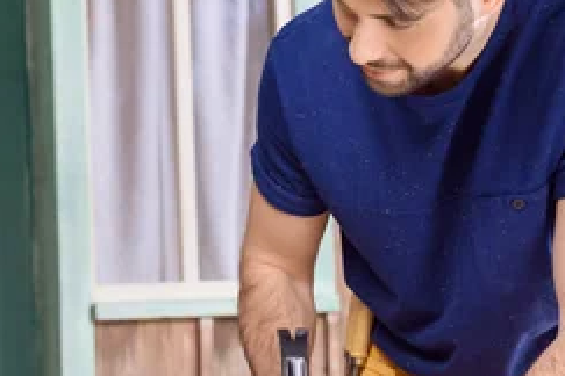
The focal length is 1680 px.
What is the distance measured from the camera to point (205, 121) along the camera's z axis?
4520mm

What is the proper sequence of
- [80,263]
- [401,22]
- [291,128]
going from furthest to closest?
[80,263]
[291,128]
[401,22]

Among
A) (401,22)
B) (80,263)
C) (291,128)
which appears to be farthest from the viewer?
(80,263)

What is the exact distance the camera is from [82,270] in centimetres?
427

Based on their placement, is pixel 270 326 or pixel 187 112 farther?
pixel 187 112

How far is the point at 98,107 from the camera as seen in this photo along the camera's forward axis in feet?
14.4

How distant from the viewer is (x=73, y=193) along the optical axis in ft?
14.0

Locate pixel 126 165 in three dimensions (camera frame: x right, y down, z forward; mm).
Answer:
(-410, -59, 4426)

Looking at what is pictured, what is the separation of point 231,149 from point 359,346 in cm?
206

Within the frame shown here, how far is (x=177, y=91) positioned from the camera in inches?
176

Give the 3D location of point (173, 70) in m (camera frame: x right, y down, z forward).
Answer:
(-0.29, -0.31, 4.48)

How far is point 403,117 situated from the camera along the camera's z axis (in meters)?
2.38

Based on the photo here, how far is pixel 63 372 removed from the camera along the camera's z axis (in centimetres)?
425

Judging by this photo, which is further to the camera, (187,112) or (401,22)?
(187,112)

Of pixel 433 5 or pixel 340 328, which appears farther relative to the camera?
pixel 340 328

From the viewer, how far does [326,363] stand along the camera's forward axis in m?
4.55

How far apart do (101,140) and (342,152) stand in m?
2.05

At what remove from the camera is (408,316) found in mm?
2421

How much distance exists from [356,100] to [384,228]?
7.3 inches

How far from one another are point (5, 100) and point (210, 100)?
21.7 inches

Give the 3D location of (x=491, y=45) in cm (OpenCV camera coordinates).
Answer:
(28, -19, 233)

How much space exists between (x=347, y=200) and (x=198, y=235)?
6.93ft

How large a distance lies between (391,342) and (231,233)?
207cm
